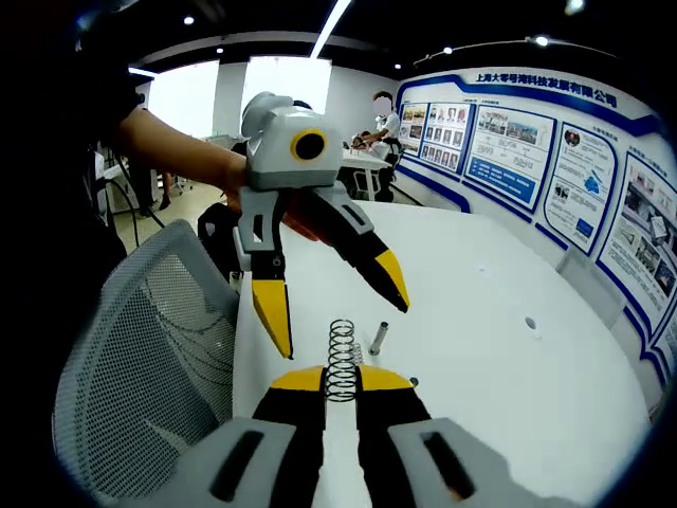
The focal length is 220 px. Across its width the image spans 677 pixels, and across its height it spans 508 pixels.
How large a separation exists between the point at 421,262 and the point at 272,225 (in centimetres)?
44.1

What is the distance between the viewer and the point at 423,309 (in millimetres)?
384

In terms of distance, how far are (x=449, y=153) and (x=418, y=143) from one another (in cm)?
87.2

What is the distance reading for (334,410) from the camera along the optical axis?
21.6 cm

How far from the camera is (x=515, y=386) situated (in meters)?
0.24

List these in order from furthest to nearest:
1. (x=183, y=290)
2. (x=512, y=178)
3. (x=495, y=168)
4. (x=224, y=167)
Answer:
(x=495, y=168) → (x=512, y=178) → (x=183, y=290) → (x=224, y=167)

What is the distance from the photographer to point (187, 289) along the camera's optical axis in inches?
10.06

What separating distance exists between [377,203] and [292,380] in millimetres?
842

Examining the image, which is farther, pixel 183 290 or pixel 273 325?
pixel 183 290

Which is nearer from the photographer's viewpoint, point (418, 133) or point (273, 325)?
point (273, 325)

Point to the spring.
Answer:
(340,360)

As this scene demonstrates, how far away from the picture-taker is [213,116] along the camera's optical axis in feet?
10.29

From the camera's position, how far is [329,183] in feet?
0.63

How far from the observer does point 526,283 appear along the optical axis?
0.52 metres

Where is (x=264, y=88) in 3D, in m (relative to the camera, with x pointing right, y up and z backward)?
(-1.483, 3.327, -3.131)

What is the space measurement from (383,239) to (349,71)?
461.9 cm

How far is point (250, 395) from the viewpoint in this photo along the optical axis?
21.2 centimetres

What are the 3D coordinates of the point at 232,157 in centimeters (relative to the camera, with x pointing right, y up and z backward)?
(-12.3, 11.7, -20.8)
